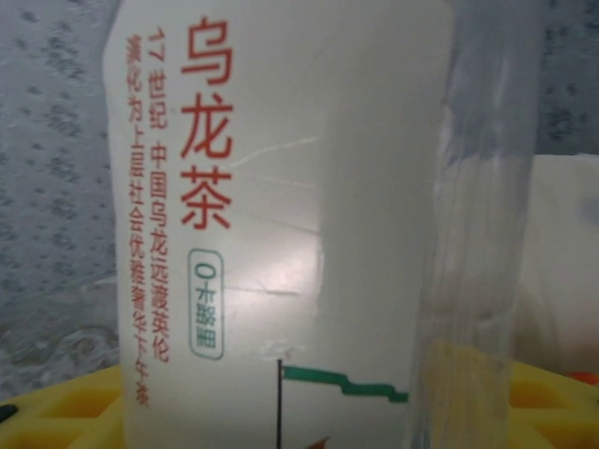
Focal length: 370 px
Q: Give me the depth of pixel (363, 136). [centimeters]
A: ~5.6 cm.
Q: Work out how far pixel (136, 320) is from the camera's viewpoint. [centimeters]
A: ~6.3 cm.
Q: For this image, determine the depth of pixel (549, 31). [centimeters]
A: ~37.5 cm.
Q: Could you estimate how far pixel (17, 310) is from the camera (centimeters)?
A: ~71.2 cm.
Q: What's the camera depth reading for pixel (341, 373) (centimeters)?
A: ~5.8 cm.
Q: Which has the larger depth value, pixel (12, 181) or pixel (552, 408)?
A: Pixel (12, 181).
